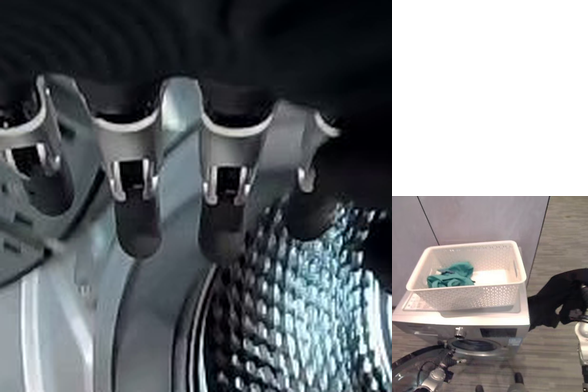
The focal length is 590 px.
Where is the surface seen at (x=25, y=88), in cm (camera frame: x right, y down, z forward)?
(-3.0, -1.8, 11.3)

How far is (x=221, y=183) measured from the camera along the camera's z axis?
162 millimetres

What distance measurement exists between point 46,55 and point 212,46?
2.6 cm

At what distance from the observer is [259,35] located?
70 millimetres

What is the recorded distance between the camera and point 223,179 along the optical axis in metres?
0.161

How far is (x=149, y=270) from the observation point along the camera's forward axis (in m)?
0.343

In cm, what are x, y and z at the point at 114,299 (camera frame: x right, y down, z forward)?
(-5.1, 6.4, 36.8)

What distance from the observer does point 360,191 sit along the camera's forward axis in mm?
70

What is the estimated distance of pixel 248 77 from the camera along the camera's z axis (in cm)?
8.0

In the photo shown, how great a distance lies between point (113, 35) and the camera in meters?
0.081

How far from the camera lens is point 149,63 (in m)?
0.086

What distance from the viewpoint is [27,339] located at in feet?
1.365

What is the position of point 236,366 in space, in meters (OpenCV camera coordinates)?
(0.031, 0.127, 0.433)

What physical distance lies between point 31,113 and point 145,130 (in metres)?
0.031

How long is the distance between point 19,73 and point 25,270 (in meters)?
0.278
